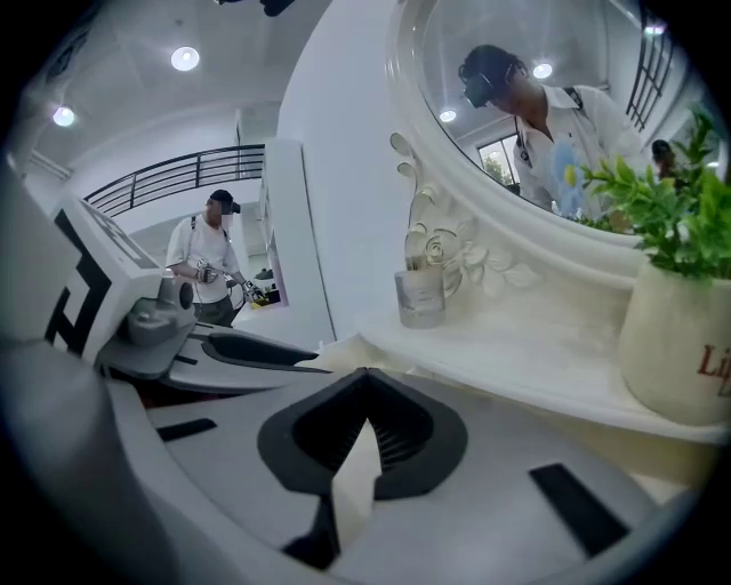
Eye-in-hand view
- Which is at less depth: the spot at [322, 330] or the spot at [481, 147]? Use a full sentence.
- Comparing how far the spot at [322, 330] and the spot at [481, 147] are from the camera, the nearer is the spot at [481, 147].
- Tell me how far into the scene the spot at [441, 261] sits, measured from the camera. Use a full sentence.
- From the viewpoint of this photo, the spot at [441, 261] is 24.0 cm away.
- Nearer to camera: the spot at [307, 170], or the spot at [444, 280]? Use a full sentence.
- Of the spot at [307, 170] and the spot at [444, 280], the lower depth value goes to the spot at [444, 280].
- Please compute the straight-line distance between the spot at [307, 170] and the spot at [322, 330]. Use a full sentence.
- The spot at [307, 170] and the spot at [322, 330] are 106.5 cm apart.
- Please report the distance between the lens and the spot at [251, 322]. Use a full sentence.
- The spot at [251, 322] lies at roughly 90.5 cm from the camera.
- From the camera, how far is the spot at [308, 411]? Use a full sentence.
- The distance between the camera and the spot at [308, 411] comes out to 6.1 cm.
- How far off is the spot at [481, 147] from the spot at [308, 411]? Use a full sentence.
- The distance separating the spot at [308, 411] and the spot at [481, 147] is roughly 34.6 cm.
